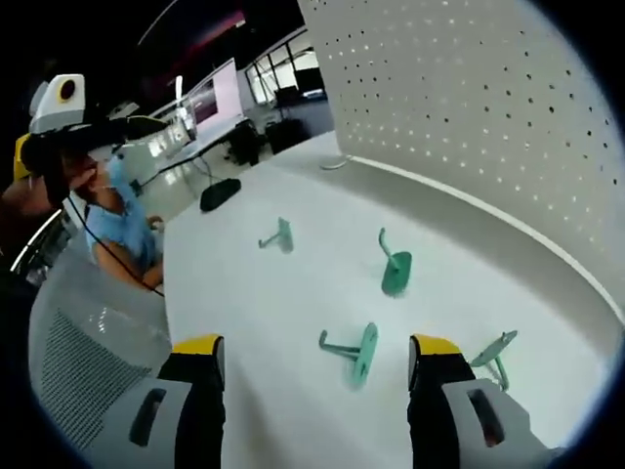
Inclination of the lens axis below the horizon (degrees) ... 40
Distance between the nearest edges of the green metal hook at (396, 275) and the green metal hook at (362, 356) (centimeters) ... 3.7
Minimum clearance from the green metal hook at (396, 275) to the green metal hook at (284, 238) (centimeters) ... 10.3
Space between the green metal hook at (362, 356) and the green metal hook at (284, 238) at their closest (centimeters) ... 11.1
